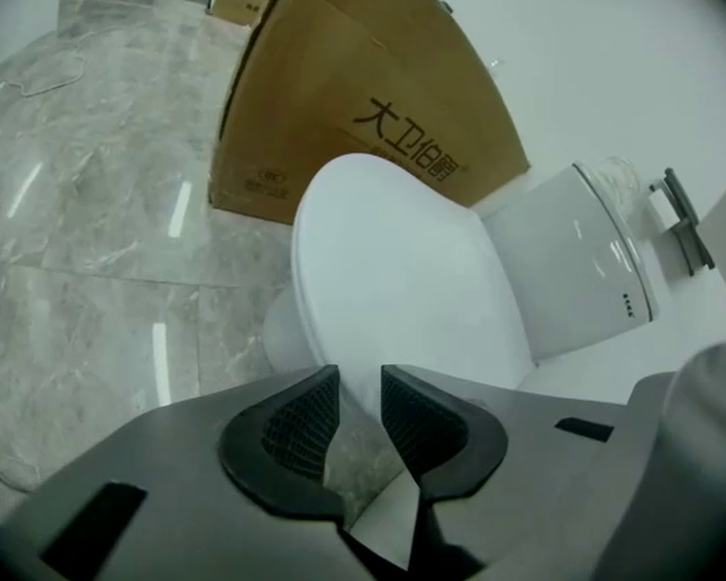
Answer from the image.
**Question:** Distance between the lid seen at 398,281 and the spot at pixel 400,138 please
A: 98 centimeters
B: 63 centimeters
C: 41 centimeters
**Answer:** C

**Question:** Give me the range from the camera to the lid seen at 398,281.
A: 59 centimeters
B: 116 centimeters
C: 15 centimeters
D: 30 centimeters
**Answer:** C

**Question:** Which is nearest the camera out of the spot at pixel 495,341 and the spot at pixel 389,106?
A: the spot at pixel 495,341
B: the spot at pixel 389,106
**Answer:** A

**Question:** Of the two, the spot at pixel 390,165 and the spot at pixel 180,239, which one is farther back?
A: the spot at pixel 390,165
B: the spot at pixel 180,239
**Answer:** B

**Question:** What's the camera's distance to the spot at pixel 400,138?
A: 38 centimeters
B: 63 centimeters
**Answer:** A

**Question:** Give me the range from the camera to the spot at pixel 443,221.
A: 25 centimeters
B: 12 centimeters
**Answer:** A

**Question:** distance camera the spot at pixel 507,358
A: 25 centimeters
B: 8 centimeters
C: 14 centimeters
**Answer:** A

**Question:** How far is it from the spot at pixel 180,239 over to the spot at pixel 443,221?
A: 33 centimeters
B: 20 centimeters
C: 56 centimeters
**Answer:** C

